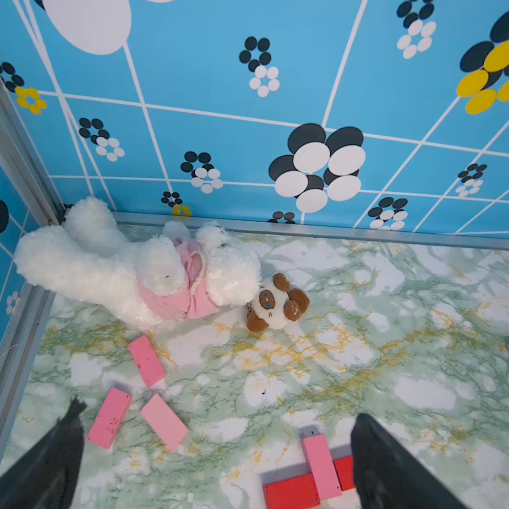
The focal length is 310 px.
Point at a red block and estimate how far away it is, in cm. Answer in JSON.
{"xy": [290, 495], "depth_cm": 36.0}
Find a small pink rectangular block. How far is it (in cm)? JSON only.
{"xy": [116, 404], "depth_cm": 39.1}
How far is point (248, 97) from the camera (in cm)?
40.0
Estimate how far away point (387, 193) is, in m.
0.539
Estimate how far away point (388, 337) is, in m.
0.477
